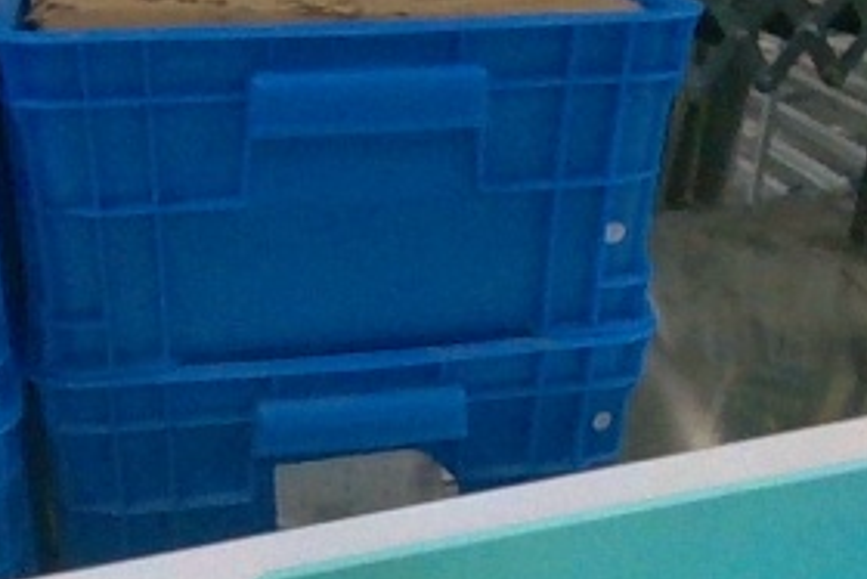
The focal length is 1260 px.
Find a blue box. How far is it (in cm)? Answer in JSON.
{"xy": [239, 193], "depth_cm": 55.9}
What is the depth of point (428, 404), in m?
0.619
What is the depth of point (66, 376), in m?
0.584
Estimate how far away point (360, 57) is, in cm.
53.9
